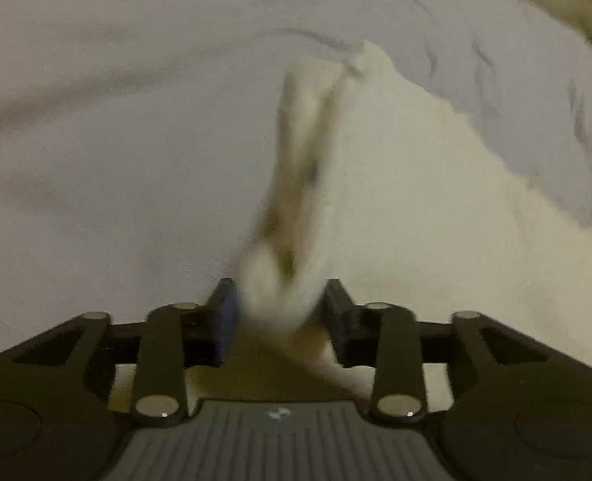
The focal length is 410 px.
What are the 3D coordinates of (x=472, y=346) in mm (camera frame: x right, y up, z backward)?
(39, -24, -84)

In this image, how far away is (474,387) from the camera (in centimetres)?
6.8

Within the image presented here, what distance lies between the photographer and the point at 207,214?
0.770 feet

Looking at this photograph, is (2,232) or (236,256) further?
(236,256)

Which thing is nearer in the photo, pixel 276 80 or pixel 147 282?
pixel 147 282

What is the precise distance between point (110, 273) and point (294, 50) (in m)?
0.255

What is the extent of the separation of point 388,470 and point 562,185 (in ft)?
2.068

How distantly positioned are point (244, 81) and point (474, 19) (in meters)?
0.584

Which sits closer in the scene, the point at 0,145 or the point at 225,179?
the point at 0,145

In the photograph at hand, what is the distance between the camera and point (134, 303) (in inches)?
7.61

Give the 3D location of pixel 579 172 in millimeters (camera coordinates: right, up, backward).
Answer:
(501, 104, -596)

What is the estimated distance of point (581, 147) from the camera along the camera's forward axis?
658 millimetres

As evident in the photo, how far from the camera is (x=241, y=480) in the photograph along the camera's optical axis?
51 mm

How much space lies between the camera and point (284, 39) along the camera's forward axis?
342 millimetres

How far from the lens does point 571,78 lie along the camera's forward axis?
30.56 inches

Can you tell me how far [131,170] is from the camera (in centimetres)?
22.1

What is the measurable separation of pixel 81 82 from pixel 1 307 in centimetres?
15.0
